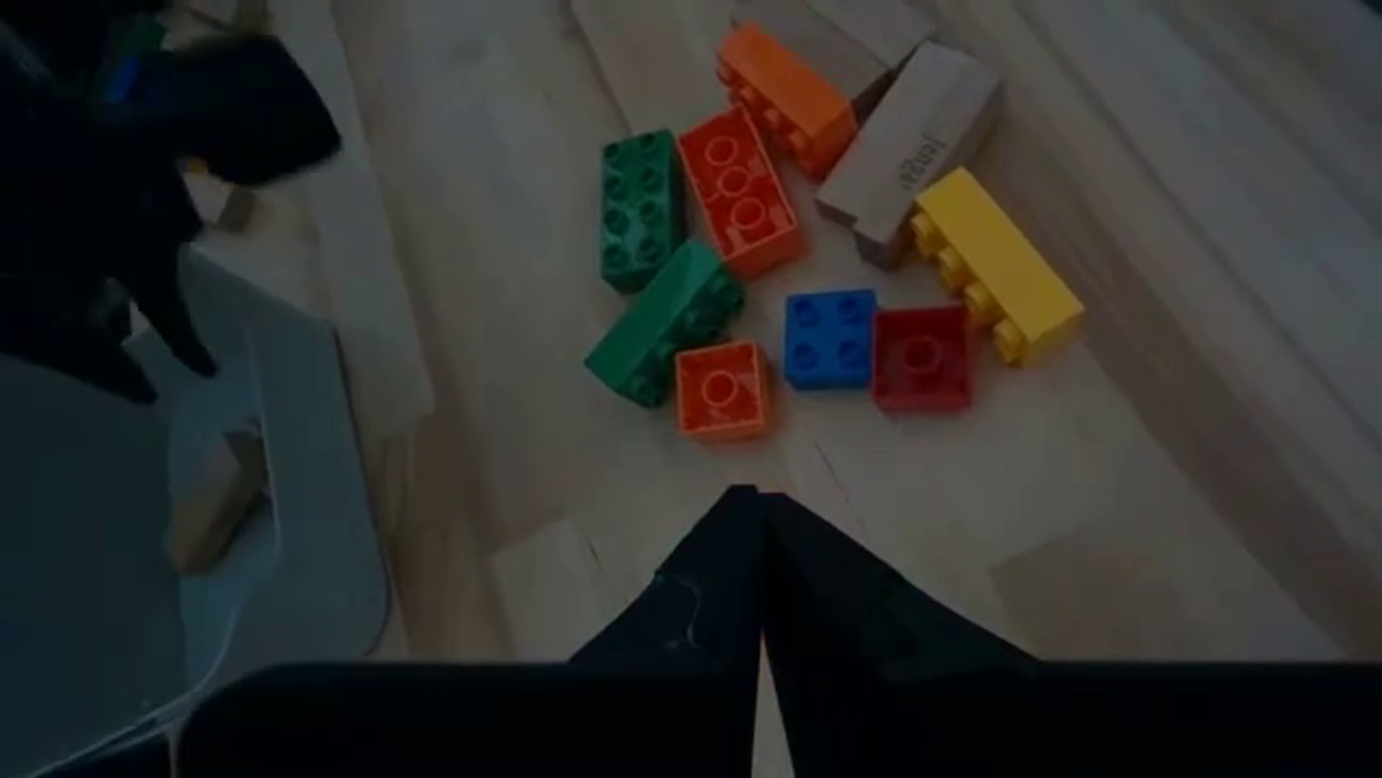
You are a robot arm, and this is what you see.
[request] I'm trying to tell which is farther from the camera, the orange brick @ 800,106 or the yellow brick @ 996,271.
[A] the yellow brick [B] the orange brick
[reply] [B]
